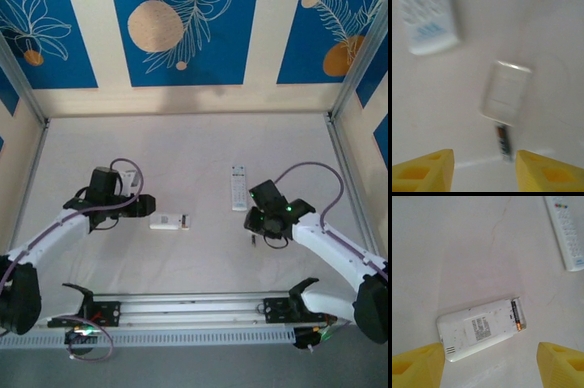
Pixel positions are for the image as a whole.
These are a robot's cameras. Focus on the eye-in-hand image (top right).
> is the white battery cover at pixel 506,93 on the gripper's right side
yes
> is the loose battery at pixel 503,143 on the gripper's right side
yes
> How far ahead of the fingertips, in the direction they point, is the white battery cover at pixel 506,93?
7.5 centimeters
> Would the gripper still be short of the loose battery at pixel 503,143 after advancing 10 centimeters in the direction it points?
no
